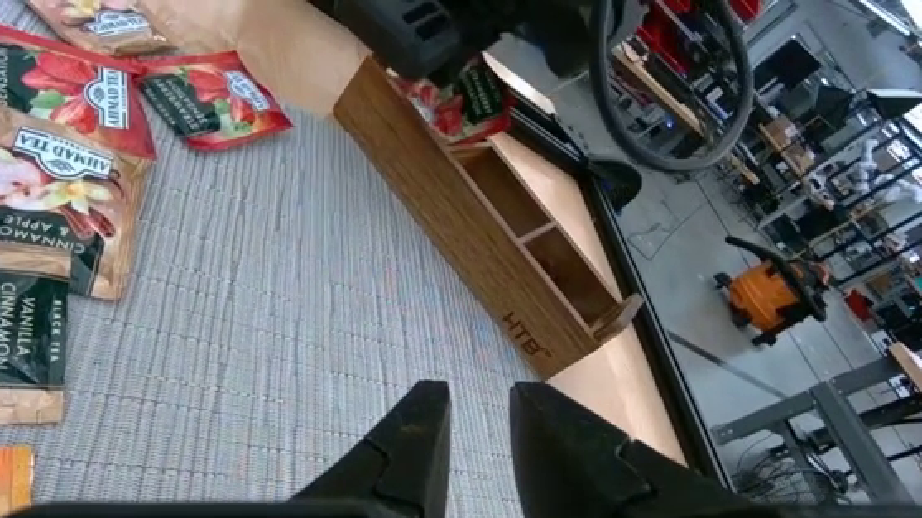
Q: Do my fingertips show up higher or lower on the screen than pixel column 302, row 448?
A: higher
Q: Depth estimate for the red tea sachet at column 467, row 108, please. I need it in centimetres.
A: 37.5
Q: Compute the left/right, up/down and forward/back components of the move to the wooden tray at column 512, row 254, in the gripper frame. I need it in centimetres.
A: right by 4.1, down by 3.6, forward by 23.0
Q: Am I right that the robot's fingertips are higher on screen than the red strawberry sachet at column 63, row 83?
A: no
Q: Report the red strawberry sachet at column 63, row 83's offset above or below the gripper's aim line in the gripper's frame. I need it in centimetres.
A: up by 6.4
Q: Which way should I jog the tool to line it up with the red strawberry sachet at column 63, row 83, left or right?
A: left
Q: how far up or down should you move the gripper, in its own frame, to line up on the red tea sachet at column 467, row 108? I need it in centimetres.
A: up by 5.0
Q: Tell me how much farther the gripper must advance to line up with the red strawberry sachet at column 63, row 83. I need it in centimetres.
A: 16.4
